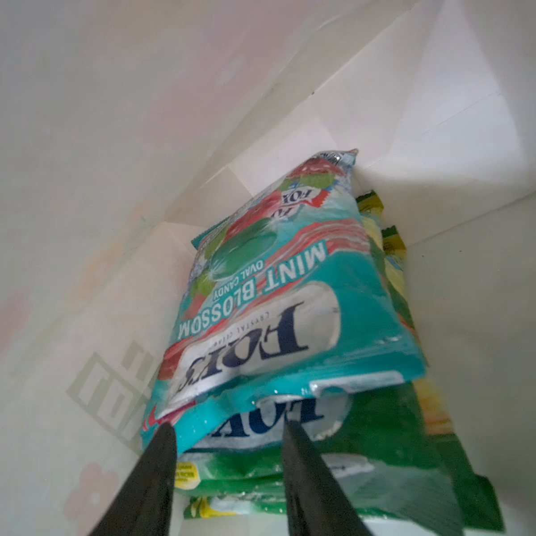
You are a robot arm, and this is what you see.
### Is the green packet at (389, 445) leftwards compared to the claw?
No.

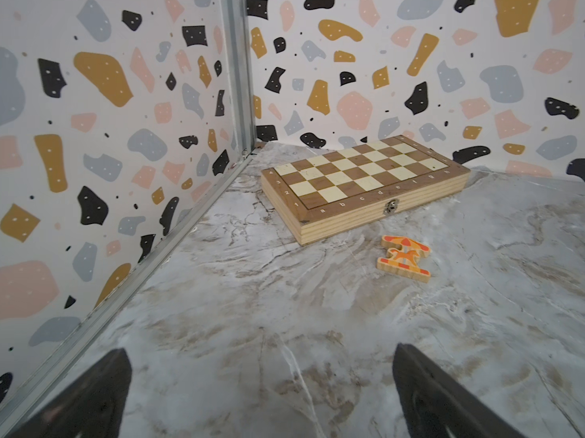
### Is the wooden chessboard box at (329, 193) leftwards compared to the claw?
No.

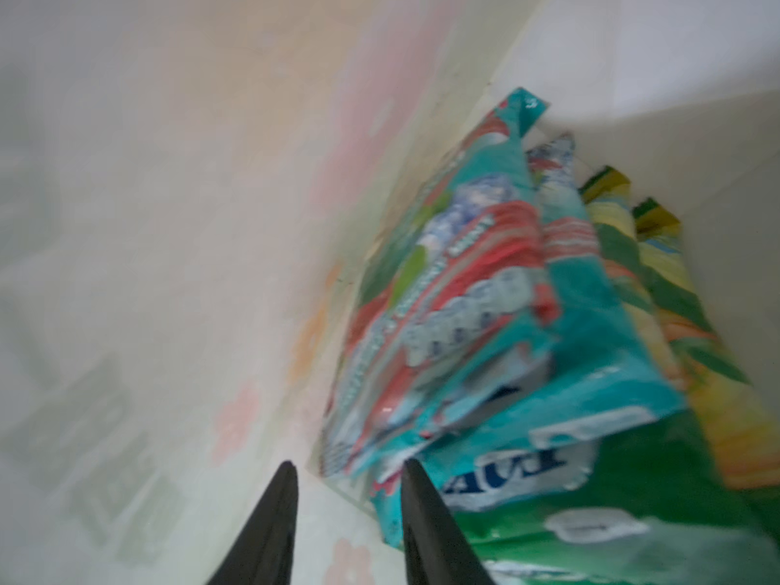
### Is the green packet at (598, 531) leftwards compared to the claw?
No.

